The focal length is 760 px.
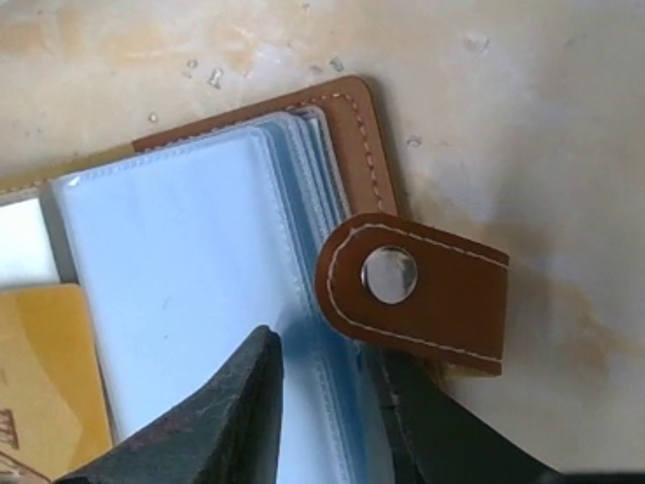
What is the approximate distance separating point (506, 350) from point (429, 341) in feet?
0.073

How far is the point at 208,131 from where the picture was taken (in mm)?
165

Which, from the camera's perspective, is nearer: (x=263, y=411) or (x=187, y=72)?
(x=263, y=411)

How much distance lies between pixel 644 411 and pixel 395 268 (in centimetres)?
5.3

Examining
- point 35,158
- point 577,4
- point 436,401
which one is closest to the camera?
point 436,401

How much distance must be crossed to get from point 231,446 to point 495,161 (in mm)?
78

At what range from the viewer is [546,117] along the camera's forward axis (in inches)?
5.36

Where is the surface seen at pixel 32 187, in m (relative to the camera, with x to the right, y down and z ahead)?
(-0.068, -0.013, 0.178)

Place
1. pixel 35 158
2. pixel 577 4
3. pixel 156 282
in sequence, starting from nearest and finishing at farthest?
1. pixel 577 4
2. pixel 156 282
3. pixel 35 158

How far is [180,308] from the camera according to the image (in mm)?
163

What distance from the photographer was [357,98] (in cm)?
14.9

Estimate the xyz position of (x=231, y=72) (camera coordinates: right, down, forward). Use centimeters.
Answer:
(-1.9, -3.6, 16.2)

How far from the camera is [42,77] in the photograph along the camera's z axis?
7.27 inches

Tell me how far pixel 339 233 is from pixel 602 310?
51 millimetres

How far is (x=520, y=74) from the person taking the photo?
0.137m

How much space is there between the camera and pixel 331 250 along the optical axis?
0.128 metres

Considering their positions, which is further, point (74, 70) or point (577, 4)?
point (74, 70)

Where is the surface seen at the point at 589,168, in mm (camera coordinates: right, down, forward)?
(48, -13, 134)

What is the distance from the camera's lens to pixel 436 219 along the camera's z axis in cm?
14.8

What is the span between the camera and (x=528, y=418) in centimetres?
14.7

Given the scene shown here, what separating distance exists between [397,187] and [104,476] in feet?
0.290

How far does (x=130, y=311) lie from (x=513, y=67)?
0.096 metres

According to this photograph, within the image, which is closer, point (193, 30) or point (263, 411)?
point (263, 411)
